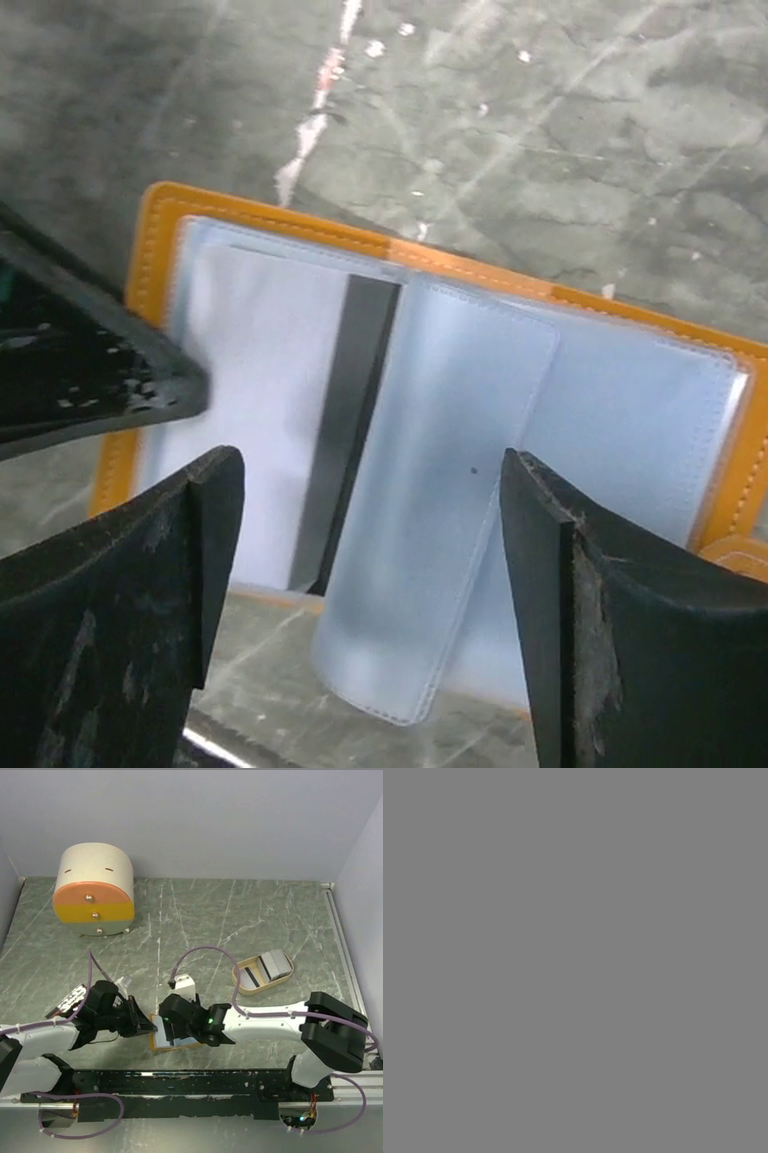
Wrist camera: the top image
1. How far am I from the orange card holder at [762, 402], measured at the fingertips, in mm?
93
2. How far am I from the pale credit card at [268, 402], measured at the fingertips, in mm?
36
